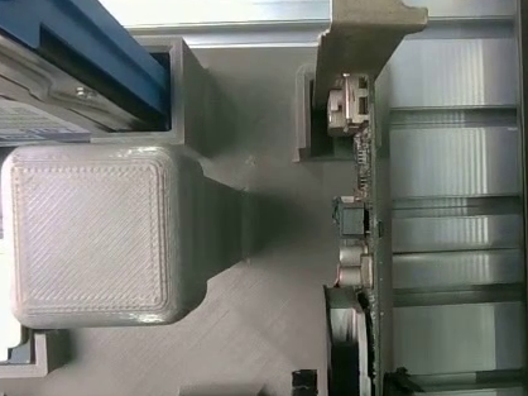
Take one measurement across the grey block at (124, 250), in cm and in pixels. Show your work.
Real size ≈ 2.8 cm
Edges: (121, 145), (127, 325)
Size in pixels = √((127 - 121)² + (325 - 145)²) = 180 px
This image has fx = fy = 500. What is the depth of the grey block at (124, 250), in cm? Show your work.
Depth = focal length · real size / size in pixels = 500 · 2.8 / 180 = 7.8 cm
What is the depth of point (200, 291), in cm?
8.5
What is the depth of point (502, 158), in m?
0.224
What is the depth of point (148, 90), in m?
0.160
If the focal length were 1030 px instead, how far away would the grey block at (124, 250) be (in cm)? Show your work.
Depth = focal length · real size / size in pixels = 1030 · 2.8 / 180 = 16.0 cm
